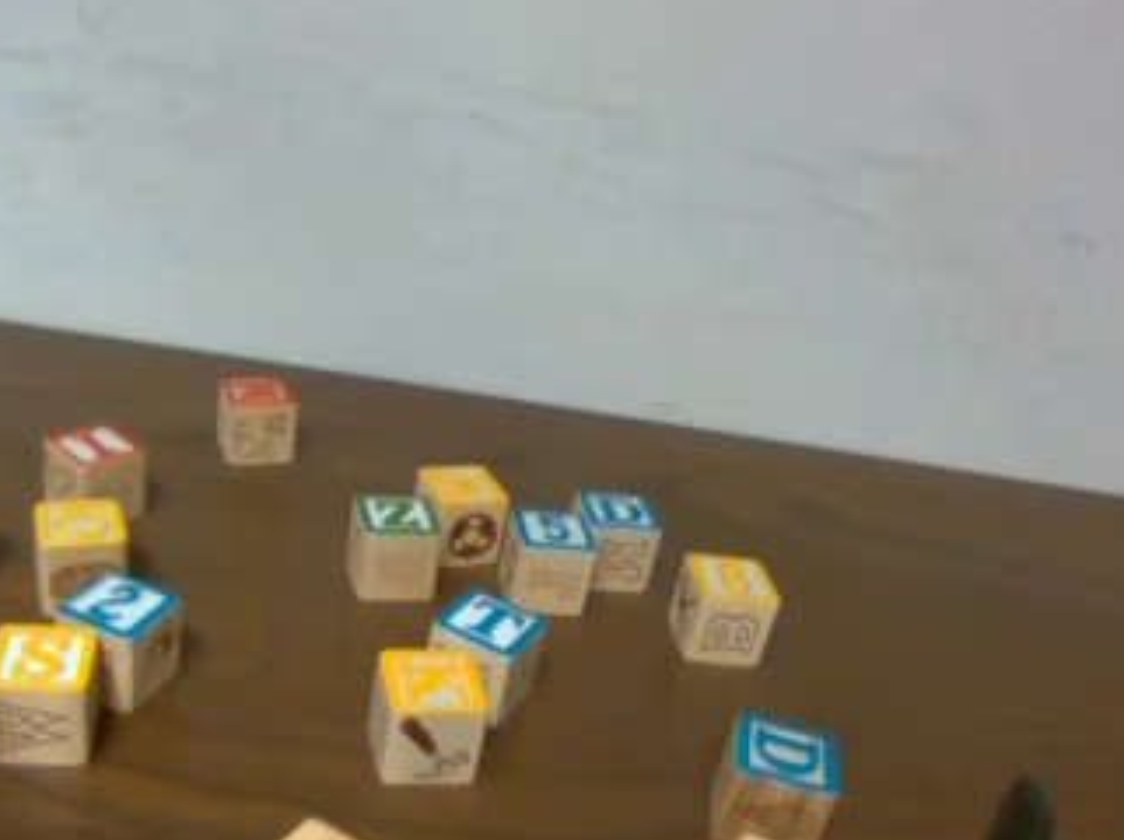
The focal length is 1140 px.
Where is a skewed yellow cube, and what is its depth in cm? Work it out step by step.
Location: (36, 687)
Edge pixels: (40, 624), (40, 764)
Apparent size = 764 - 624 = 140 px
Physical size ≈ 4.1 cm
Depth = focal length * physical size / apparent size = 1140 * 4.1 / 140 = 33.4 cm
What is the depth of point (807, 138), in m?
0.546
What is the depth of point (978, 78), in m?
0.527
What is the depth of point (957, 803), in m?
0.378
